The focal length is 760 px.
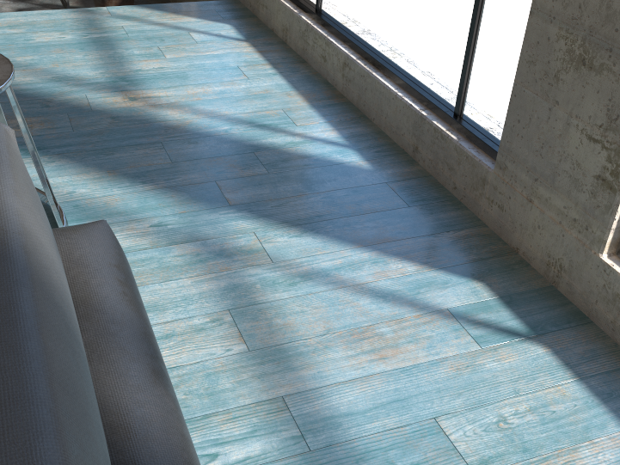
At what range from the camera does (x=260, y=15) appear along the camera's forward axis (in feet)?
12.6

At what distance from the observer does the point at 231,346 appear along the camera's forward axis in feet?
5.80

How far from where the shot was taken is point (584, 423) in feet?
5.39

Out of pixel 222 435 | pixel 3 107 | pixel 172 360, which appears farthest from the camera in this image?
pixel 3 107

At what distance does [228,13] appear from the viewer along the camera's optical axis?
3.92 m

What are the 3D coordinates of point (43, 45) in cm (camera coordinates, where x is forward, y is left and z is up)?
(336, 118, 83)

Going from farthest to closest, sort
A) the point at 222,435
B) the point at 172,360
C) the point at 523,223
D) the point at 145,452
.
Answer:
1. the point at 523,223
2. the point at 172,360
3. the point at 222,435
4. the point at 145,452

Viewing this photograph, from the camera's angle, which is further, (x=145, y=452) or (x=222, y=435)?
(x=222, y=435)

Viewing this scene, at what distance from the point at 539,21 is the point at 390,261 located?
2.39 ft

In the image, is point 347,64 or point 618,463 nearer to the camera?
point 618,463

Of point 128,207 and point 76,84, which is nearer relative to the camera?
point 128,207

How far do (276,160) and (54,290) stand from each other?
1.72 meters

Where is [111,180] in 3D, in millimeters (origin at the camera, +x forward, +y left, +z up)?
(2389, 627, 165)

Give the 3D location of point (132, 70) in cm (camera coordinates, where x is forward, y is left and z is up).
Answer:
(318, 74, 68)

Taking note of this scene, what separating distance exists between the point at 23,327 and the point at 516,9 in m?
1.79

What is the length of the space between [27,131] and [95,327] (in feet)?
3.28

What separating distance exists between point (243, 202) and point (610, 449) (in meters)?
1.23

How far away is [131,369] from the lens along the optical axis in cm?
114

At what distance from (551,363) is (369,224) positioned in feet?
2.27

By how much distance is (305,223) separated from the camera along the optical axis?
2252 mm

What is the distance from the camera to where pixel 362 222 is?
2277 mm

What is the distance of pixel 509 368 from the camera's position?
1775 millimetres

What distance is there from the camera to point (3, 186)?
982 millimetres
